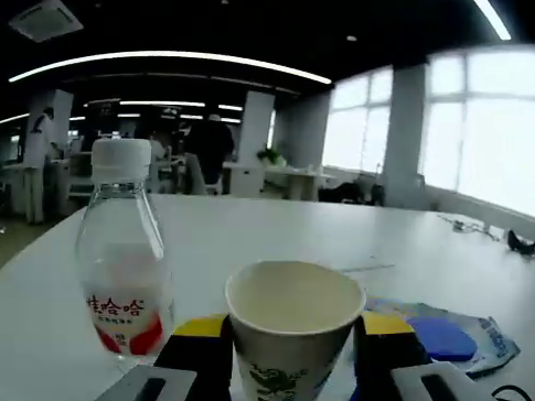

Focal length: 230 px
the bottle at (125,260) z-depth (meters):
0.09
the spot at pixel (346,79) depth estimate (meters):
3.87
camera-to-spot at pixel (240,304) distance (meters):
0.11
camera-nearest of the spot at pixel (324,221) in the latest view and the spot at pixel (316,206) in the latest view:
spot at pixel (324,221) in the latest view
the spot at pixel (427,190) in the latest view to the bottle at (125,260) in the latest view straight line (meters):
2.89
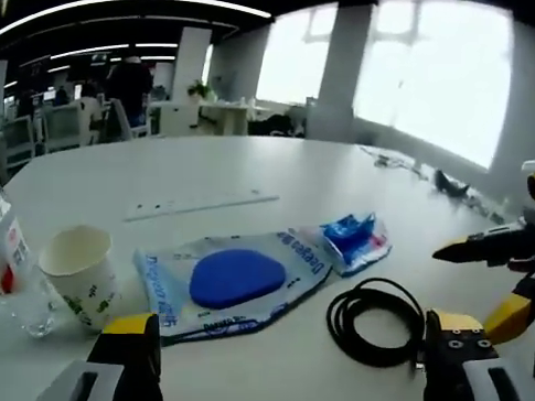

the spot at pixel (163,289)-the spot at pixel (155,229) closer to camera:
spot at pixel (163,289)
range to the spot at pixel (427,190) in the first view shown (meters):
2.26
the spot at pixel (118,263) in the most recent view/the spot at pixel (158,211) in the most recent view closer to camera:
spot at pixel (118,263) in the most recent view
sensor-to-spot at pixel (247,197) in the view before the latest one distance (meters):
3.10
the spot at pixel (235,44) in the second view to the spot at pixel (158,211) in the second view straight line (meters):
5.83
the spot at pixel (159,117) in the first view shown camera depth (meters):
2.79
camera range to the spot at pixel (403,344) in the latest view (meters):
0.18
